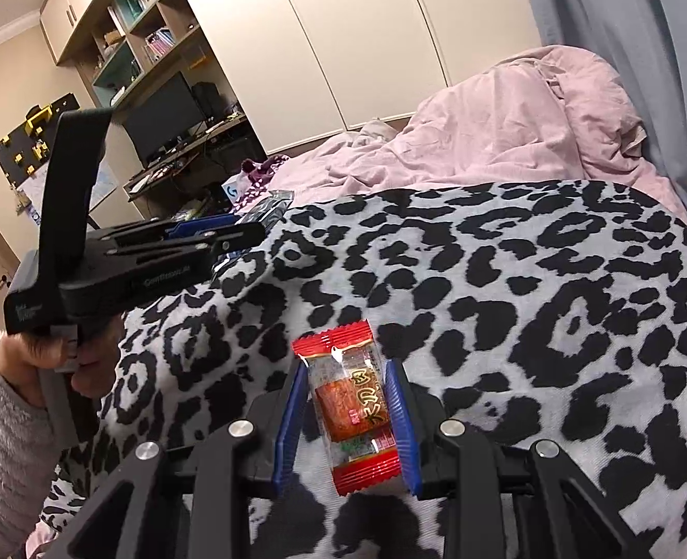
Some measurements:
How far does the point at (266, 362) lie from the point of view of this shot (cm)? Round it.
~20 cm
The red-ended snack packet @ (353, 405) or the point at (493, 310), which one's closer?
The red-ended snack packet @ (353, 405)
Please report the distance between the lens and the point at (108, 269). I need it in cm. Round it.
~12 cm
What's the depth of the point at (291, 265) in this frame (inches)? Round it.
~11 in
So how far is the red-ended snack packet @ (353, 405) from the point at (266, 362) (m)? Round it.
~0.10 m
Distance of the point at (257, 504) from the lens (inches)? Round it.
~5 in
